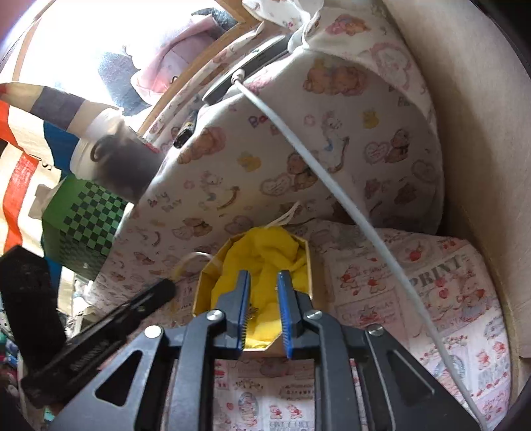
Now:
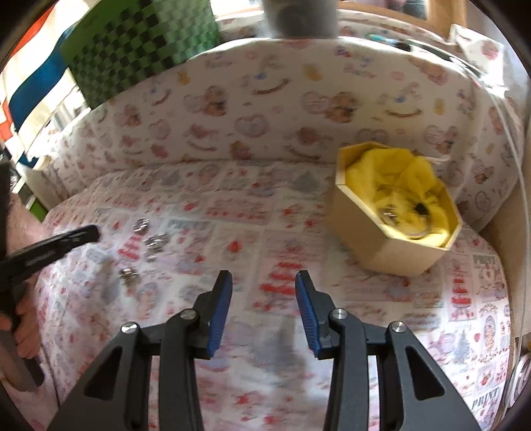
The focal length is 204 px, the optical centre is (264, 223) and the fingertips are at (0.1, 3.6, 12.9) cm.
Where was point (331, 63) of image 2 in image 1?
[156, 213]
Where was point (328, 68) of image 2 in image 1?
[159, 216]
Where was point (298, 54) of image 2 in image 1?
[141, 219]
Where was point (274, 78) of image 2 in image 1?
[151, 234]
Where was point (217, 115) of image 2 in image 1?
[152, 263]
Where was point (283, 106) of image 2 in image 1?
[172, 244]
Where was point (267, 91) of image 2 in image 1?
[157, 241]
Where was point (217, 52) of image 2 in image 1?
[117, 236]
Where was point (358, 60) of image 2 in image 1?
[162, 200]
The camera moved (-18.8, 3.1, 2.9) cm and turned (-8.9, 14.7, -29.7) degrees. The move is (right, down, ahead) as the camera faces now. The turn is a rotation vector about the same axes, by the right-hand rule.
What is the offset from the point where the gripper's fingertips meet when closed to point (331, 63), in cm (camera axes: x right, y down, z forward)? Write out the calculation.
Same point in image 1: (156, 213)
Lens distortion: too large to triangulate
Depth by eye ≈ 12.6 cm
Right of the camera ≈ 5.8 cm
Down from the camera ≈ -13.7 cm
From the fingertips = (right, down, depth) - fingertips = (5.8, -13.7, 12.6) - (0.1, 3.6, 12.9) = (5.7, -17.3, -0.3) cm
Would closing now pinch that exact spot? no
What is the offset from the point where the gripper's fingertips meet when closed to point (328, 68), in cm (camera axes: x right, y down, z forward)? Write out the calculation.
Same point in image 1: (159, 216)
Lens distortion: too large to triangulate
Depth by eye ≈ 13.1 cm
Right of the camera ≈ 5.5 cm
Down from the camera ≈ -13.4 cm
From the fingertips = (right, down, depth) - fingertips = (5.5, -13.4, 13.1) - (0.1, 3.6, 12.9) = (5.4, -17.0, 0.2) cm
Would closing now pinch that exact spot? no
